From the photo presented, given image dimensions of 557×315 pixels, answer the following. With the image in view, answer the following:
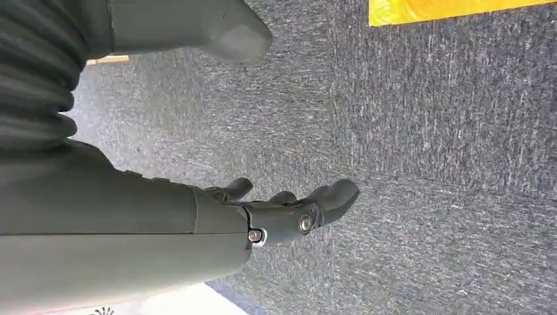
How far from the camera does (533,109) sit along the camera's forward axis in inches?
16.80

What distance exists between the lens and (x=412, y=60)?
510mm

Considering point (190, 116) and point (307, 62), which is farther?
point (190, 116)

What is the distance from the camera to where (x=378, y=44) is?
21.29 inches

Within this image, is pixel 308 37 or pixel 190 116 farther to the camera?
pixel 190 116

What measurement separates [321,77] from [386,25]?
0.170m

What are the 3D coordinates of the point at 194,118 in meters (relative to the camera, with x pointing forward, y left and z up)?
(1.033, 0.306, 0.150)

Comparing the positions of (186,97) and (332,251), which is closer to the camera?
(332,251)

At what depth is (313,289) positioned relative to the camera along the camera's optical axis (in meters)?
0.887

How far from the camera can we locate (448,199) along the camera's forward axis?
547 millimetres

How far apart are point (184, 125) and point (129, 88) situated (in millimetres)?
438

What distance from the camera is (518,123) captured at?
44.2 centimetres

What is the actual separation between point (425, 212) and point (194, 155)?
83.6 cm

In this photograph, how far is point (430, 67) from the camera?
0.495m

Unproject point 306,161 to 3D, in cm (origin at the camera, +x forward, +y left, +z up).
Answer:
(74.8, -7.2, -0.4)

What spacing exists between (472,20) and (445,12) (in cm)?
4.3

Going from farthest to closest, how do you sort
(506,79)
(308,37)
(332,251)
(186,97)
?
(186,97), (332,251), (308,37), (506,79)

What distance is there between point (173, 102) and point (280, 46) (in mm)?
586

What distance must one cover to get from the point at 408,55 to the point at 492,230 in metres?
0.354

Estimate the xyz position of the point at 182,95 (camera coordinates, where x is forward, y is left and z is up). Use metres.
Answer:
(1.040, 0.352, 0.235)

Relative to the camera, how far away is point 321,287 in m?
0.860

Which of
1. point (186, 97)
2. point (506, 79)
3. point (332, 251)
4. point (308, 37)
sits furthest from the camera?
point (186, 97)

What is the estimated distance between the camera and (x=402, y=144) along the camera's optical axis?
1.870 feet
